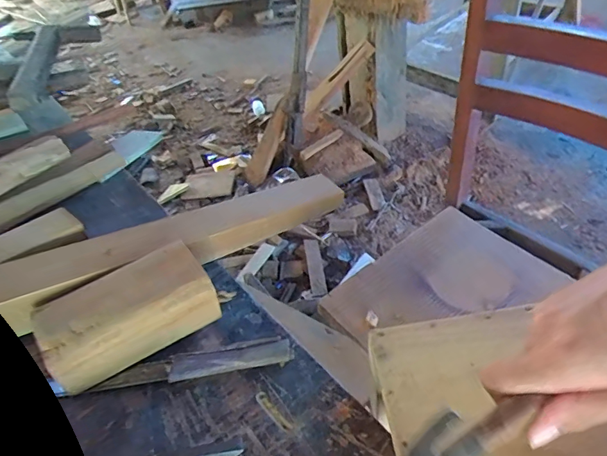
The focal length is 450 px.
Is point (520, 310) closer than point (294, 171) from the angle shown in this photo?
Yes

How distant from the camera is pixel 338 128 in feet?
6.070

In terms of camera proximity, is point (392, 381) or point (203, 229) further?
point (203, 229)

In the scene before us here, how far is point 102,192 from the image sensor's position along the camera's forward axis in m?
0.574

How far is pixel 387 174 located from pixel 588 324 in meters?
1.502

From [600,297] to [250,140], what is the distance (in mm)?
1825

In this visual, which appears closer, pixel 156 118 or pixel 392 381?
pixel 392 381

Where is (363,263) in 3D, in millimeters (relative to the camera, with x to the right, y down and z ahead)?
(182, 106, 1368)

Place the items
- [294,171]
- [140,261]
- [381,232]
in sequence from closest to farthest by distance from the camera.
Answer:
[140,261], [381,232], [294,171]

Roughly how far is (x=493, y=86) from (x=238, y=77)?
220.6 centimetres

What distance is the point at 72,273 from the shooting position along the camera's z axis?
0.407m

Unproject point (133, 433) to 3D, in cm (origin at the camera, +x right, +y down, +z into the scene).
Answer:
(-13.1, 15.8, 34.6)

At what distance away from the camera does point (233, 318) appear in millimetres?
435

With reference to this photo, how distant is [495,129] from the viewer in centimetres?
189.2

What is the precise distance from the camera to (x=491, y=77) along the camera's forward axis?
70.6 cm

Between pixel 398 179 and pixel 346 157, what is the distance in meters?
0.214

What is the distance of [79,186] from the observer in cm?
56.8

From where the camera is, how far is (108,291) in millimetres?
391

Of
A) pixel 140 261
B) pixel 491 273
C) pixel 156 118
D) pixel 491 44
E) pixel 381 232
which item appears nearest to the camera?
pixel 140 261

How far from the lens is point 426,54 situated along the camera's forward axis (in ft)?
8.599

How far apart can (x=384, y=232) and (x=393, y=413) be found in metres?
1.210

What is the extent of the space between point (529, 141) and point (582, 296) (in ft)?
5.787

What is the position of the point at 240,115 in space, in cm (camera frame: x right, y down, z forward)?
(-30.3, -54.5, 218.4)
